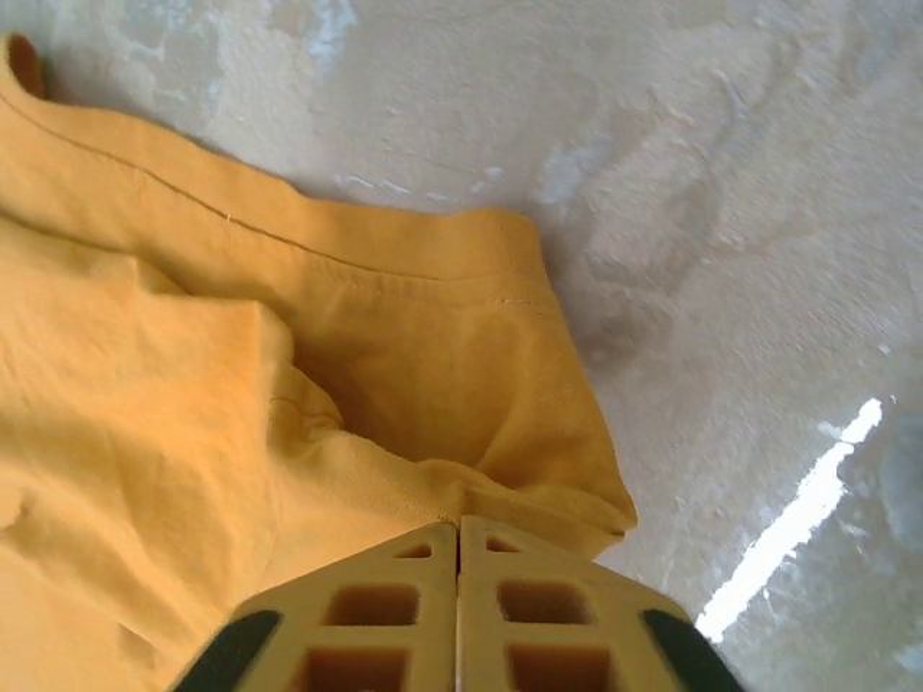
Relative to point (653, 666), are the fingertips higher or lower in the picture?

higher

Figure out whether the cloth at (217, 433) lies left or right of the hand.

left

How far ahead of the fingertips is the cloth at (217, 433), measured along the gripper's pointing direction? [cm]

roughly 8 cm

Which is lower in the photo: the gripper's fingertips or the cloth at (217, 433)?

the gripper's fingertips

